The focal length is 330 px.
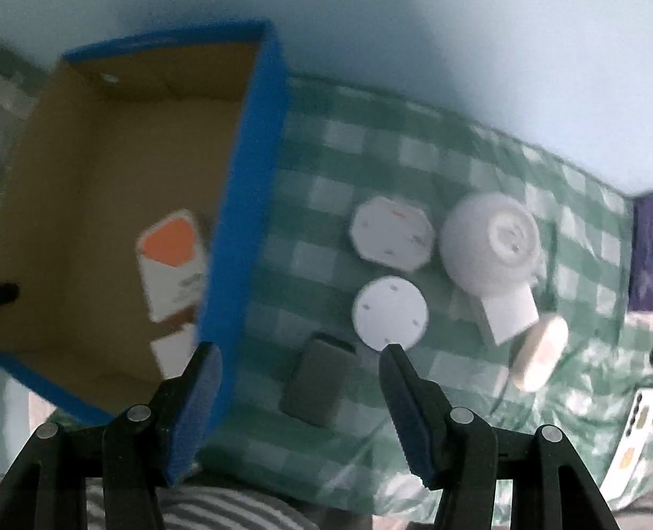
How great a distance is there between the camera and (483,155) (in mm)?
277

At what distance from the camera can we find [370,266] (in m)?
0.28

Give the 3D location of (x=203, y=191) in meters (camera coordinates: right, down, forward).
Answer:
(-0.113, -0.069, 0.283)

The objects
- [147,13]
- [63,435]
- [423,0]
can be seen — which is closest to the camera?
[63,435]

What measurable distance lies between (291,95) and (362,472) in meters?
0.36

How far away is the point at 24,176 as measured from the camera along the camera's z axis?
0.20 meters

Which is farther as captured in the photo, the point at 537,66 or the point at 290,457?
the point at 290,457

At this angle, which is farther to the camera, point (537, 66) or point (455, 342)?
point (455, 342)

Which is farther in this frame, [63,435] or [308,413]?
[308,413]

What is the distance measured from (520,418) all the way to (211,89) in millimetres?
437

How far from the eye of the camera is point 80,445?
0.06 m

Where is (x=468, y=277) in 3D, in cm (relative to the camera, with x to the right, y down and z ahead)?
(10.4, 0.9, 22.3)

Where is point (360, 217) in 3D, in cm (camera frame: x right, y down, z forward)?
(2.7, -3.8, 26.1)

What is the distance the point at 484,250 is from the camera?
7.99 inches

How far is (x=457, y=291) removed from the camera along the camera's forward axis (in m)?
0.27

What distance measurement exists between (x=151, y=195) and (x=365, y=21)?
250 millimetres

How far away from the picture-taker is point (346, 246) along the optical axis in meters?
0.28

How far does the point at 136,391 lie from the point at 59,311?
0.447 feet

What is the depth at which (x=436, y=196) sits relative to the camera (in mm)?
278

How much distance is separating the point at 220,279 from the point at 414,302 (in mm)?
145

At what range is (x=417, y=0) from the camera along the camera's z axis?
0.532ft

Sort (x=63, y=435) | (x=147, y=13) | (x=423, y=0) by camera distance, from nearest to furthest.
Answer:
(x=63, y=435)
(x=423, y=0)
(x=147, y=13)

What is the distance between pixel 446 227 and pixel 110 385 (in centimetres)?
32.1
